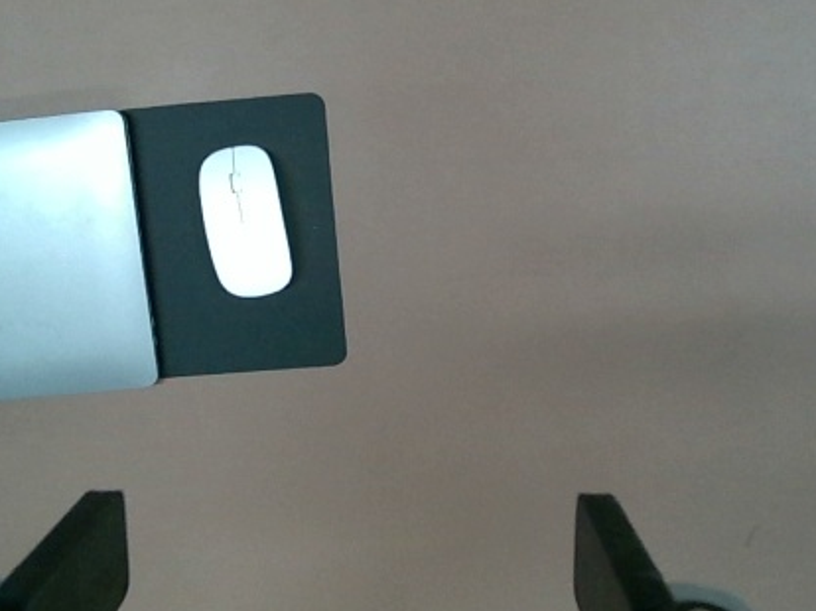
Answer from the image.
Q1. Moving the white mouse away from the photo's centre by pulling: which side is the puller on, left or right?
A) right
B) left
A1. B) left

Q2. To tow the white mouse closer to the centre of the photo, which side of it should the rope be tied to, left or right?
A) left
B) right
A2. B) right

